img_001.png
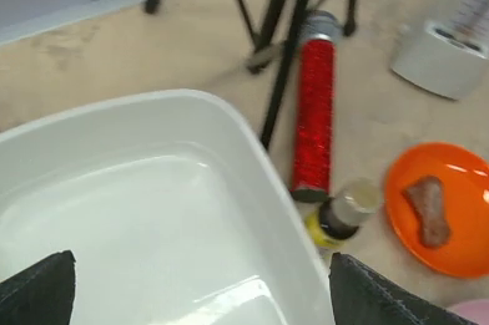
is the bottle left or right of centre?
right
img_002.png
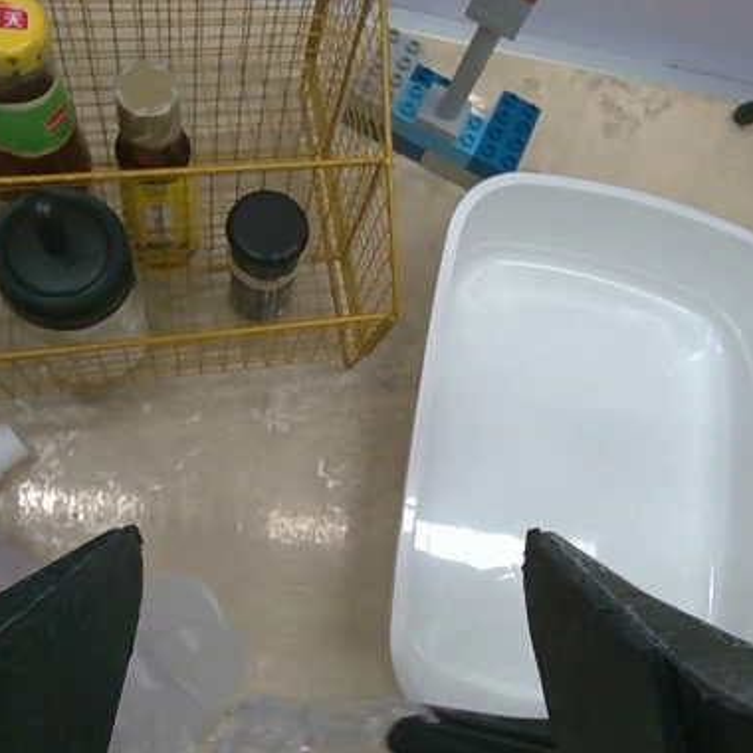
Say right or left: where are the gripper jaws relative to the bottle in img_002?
right
